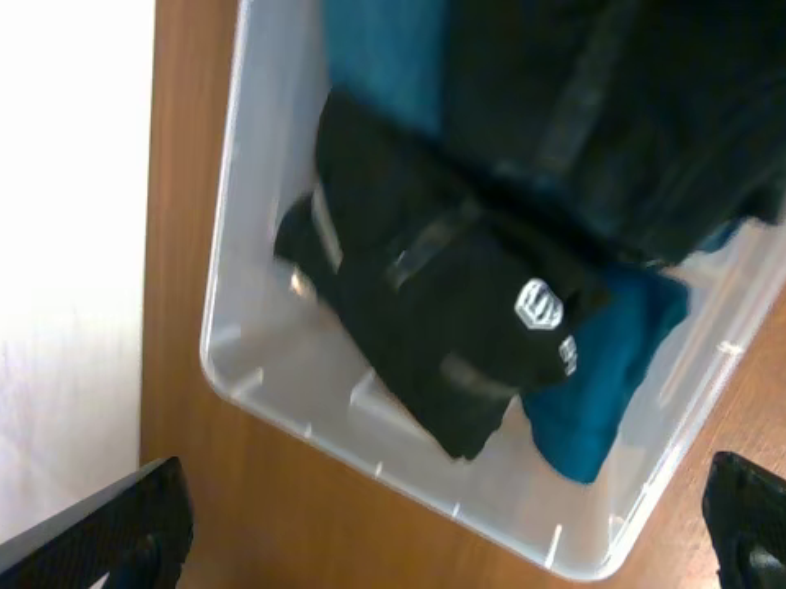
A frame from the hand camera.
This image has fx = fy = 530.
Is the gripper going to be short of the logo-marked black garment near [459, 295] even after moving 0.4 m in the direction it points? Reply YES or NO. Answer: NO
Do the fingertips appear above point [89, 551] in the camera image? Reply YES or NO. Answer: YES
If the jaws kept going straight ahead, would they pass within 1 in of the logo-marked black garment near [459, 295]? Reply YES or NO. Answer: NO
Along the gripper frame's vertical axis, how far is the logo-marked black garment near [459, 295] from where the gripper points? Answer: 0.044 m down
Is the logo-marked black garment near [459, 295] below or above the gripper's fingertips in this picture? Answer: above
